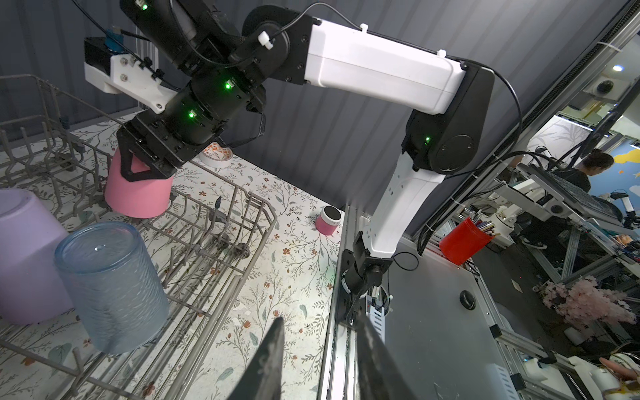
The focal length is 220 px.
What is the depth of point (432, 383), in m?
0.468
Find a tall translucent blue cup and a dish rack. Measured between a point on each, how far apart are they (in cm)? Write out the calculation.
Tall translucent blue cup: pixel (103, 260), depth: about 21.8 cm
Dish rack: pixel (181, 239), depth: about 45.7 cm
Offset in the image plane: about 7.5 cm
Depth offset = 45.7 - 21.8 = 23.9 cm
Straight-line distance = sqrt(offset in the image plane^2 + depth offset^2) = sqrt(7.5^2 + 23.9^2) = 25.0 cm
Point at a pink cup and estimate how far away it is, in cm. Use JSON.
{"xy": [138, 199], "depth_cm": 32.2}
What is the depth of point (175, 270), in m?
0.374
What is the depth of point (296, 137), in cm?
71.3
